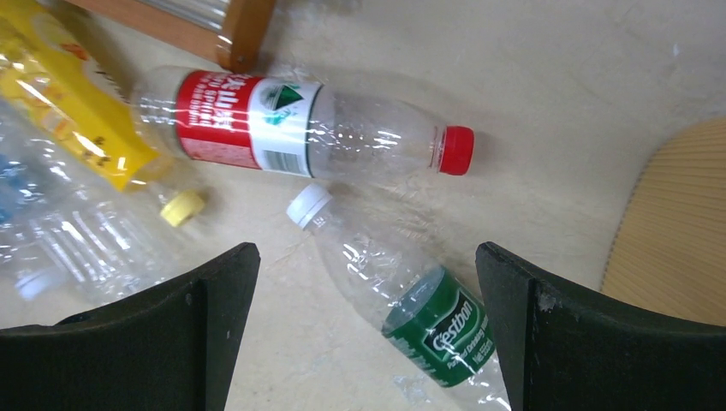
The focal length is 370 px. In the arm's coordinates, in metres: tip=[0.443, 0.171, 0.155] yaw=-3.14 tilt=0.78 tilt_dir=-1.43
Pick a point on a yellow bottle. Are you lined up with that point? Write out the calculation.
Yellow bottle: at (56, 86)
Spot straight below the gripper: (393, 207)
Gap right in the image ~ -0.222 m
Gap up in the image ~ 0.087 m
Image right, in the arm's axes = (cos(yaw), sin(yaw)) = (cos(-3.14), sin(-3.14)) = (-1.000, -0.002)
Image up, in the arm's axes = (-sin(yaw), cos(yaw)) = (0.002, -1.000)
Move = gap right * image right + gap up * image up = -0.222 * (-1.000, -0.002) + 0.087 * (0.002, -1.000) = (0.222, -0.087) m
Target = tip + move = (0.443, 0.171) + (0.222, -0.087) = (0.665, 0.084) m
Distance to move = sqrt(0.222**2 + (-0.087)**2) = 0.238 m
Lined up (within 0.02 m)? 0.238 >= 0.02, so no
